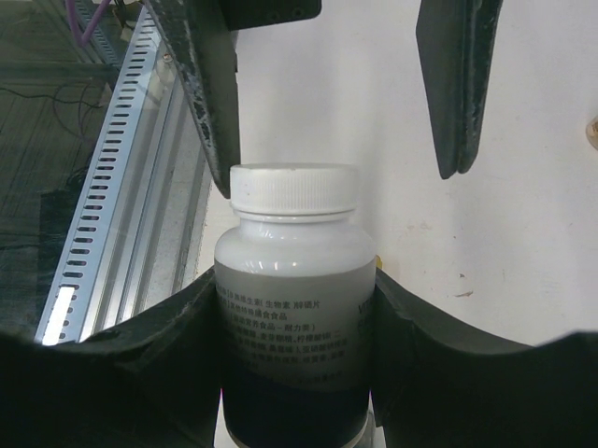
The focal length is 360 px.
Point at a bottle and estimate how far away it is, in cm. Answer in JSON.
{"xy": [295, 268], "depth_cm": 9.2}
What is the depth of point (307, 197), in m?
0.093
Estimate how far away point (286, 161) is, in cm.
35.7
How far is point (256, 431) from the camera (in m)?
0.103
